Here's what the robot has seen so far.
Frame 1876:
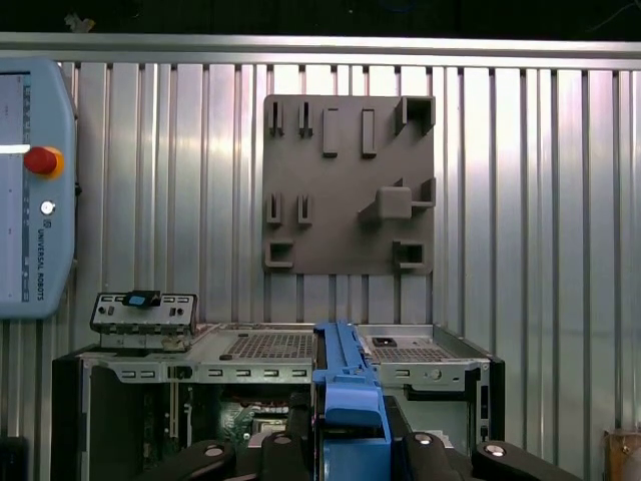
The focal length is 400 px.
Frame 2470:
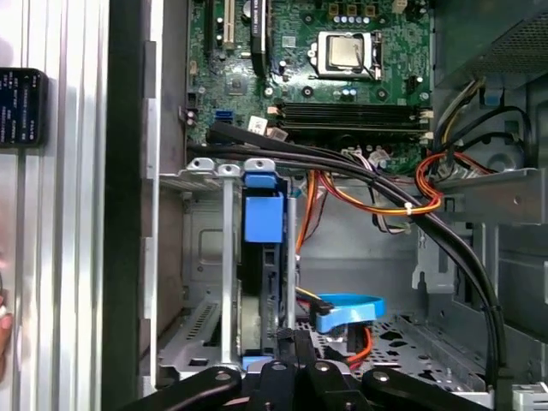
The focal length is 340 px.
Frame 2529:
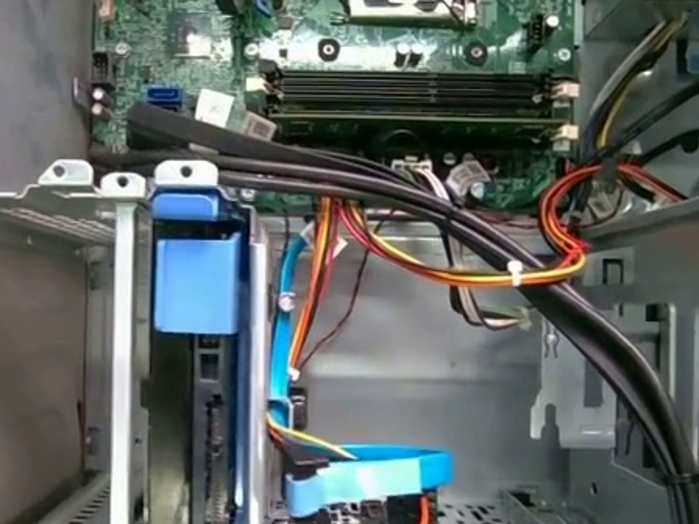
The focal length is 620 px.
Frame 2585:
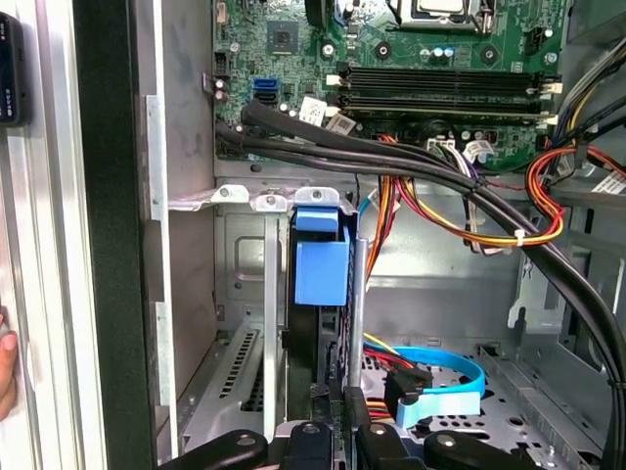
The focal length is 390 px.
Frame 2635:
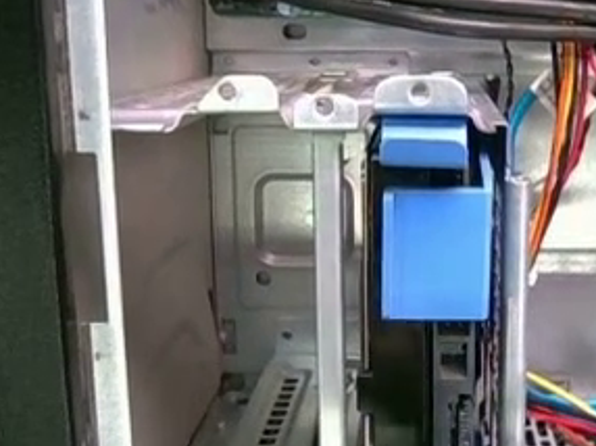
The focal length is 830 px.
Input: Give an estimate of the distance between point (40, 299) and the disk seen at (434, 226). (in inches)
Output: roughly 2.8 in
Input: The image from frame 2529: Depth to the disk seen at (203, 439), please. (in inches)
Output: 6.7 in or so.
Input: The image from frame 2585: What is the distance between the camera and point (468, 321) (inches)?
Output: Looks like 12.7 in.
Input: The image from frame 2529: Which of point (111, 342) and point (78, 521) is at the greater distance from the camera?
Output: It's point (111, 342).
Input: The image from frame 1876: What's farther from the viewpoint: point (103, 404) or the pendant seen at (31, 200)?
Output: The pendant seen at (31, 200), by depth.
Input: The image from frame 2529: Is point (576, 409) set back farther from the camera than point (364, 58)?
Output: No
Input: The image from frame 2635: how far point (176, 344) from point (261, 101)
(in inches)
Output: Just about 5.3 in.
